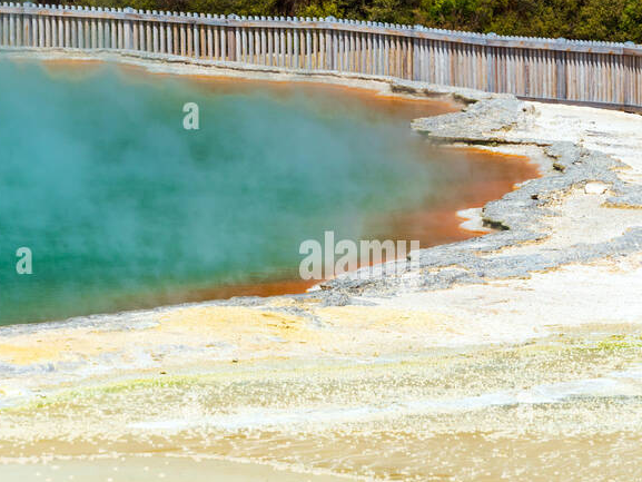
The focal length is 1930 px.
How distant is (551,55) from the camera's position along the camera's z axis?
36609mm

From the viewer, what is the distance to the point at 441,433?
561 inches

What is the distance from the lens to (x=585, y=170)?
28.0 meters

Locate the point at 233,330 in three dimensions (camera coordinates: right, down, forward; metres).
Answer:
(-0.82, 0.83, 17.97)

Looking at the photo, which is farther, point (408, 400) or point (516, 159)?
point (516, 159)

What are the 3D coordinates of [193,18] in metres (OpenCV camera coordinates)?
(-2.78, -4.83, 42.18)

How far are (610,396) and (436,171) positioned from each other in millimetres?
14294

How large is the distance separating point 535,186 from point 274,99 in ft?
35.7

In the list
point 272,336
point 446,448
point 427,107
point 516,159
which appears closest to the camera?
point 446,448

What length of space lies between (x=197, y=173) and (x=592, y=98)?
31.6ft

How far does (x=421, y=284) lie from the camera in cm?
2050

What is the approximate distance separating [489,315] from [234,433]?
5.04 metres

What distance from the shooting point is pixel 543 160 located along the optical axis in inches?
1177

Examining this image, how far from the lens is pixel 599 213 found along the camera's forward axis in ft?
81.1

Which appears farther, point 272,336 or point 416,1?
point 416,1

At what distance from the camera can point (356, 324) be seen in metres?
18.3

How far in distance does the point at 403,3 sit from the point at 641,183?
2244cm

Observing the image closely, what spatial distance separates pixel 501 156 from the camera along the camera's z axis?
30.7m

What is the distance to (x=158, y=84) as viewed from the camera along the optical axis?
39.0 m

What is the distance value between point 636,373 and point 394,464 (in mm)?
3391

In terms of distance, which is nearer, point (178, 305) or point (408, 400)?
point (408, 400)

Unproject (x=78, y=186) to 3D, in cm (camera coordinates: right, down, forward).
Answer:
(-355, -79, 2834)

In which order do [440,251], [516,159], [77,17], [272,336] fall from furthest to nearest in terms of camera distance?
1. [77,17]
2. [516,159]
3. [440,251]
4. [272,336]
